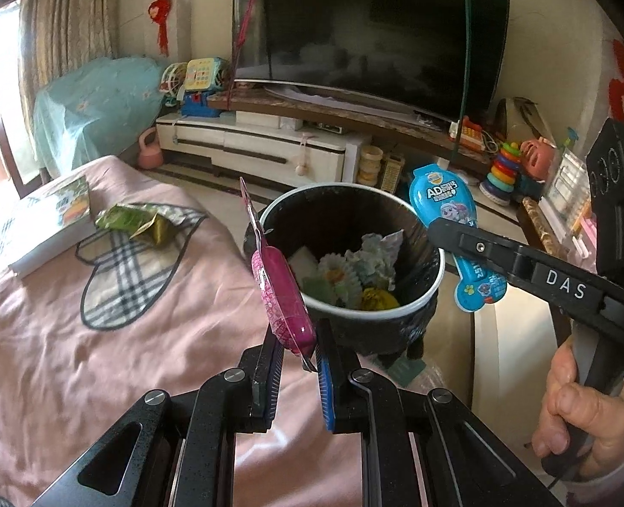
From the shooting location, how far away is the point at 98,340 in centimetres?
17.4

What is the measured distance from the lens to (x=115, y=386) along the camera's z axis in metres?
0.149

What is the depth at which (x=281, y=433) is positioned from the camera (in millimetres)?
148

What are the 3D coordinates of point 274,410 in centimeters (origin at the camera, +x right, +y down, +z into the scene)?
(-1.2, 5.0, 7.3)

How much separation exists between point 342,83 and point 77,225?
1.115 metres

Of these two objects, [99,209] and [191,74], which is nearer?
[99,209]

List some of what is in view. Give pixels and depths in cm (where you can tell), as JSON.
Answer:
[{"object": "black trash bin", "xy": [410, 253], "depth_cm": 32.3}, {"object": "pink-cloth table", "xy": [74, 342]}, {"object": "TV", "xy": [369, 39], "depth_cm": 80.1}, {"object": "low white cabinet", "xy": [266, 146], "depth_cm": 108.3}, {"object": "book", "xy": [49, 222]}, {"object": "green wrapper", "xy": [138, 222], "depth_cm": 25.7}]

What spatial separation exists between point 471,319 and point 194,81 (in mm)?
1696

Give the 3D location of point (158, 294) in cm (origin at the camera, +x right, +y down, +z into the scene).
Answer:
(-14.7, 3.9, 22.1)

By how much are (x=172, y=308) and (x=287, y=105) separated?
99.3 centimetres

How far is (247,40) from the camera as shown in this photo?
978 mm

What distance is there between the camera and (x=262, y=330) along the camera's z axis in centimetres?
20.2

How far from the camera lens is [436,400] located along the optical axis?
0.065m

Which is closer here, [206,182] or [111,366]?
[111,366]

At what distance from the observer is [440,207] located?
153 mm

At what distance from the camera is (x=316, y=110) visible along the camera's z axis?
0.924 m

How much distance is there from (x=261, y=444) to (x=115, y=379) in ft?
0.430

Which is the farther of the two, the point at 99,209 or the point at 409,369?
the point at 99,209
